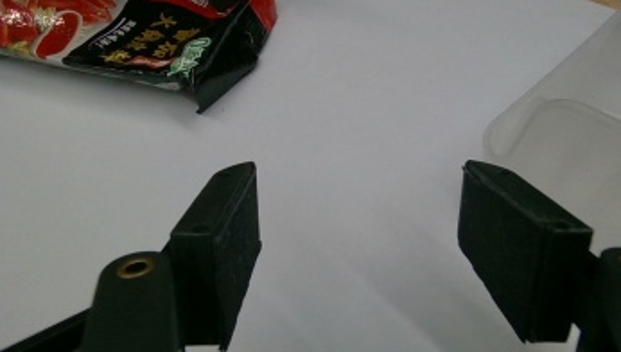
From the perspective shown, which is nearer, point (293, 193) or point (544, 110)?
point (544, 110)

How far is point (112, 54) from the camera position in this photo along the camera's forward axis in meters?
0.26

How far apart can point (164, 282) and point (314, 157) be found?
0.546 ft

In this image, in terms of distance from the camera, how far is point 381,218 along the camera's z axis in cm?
19.7

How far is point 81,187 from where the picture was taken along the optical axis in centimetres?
21.4

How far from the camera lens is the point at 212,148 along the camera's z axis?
23.2 centimetres

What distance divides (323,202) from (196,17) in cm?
19.9

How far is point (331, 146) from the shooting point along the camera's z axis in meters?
0.23

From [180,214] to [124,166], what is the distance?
0.168ft

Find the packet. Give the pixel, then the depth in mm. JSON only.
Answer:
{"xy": [81, 18], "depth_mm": 280}

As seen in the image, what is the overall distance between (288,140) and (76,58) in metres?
0.15

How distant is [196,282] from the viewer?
0.235 ft

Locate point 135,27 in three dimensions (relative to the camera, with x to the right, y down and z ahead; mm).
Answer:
(-131, -111, 292)

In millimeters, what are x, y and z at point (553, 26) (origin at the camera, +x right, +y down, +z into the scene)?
(208, -128, 318)

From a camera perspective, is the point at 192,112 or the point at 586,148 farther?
the point at 192,112

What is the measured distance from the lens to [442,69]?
0.28 m

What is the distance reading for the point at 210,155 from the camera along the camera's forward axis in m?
0.23

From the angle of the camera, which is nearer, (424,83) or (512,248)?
(512,248)
